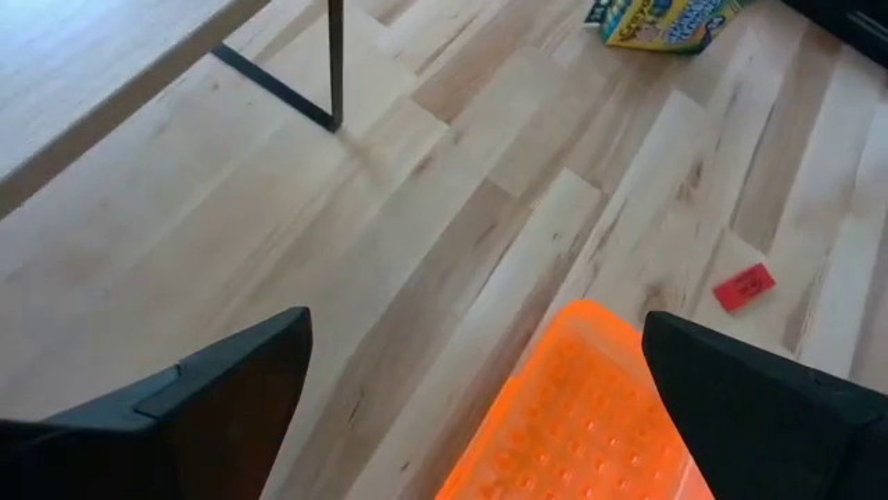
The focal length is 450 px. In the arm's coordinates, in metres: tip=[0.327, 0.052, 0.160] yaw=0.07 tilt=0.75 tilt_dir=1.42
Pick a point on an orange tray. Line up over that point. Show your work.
Orange tray: at (597, 418)
Going straight down, the gripper lands at: (408, 392)
Gap right in the picture ≈ 0.120 m
Gap up in the picture ≈ -0.015 m
Picture right, in the arm's axes = (cos(yaw), sin(yaw)) = (cos(0.07), sin(0.07)) = (0.998, 0.070)
Picture up, in the arm's axes = (-sin(yaw), cos(yaw)) = (-0.070, 0.998)
Move = gap right * picture right + gap up * picture up = 0.120 * (0.998, 0.070) + (-0.015) * (-0.070, 0.998) = (0.121, -0.007) m
Goal = tip + move = (0.327, 0.052) + (0.121, -0.007) = (0.448, 0.045) m
Distance to move = sqrt(0.121^2 + (-0.007)^2) = 0.121 m
Lined up before moving (within 0.02 m)? 0.121 >= 0.02, so no
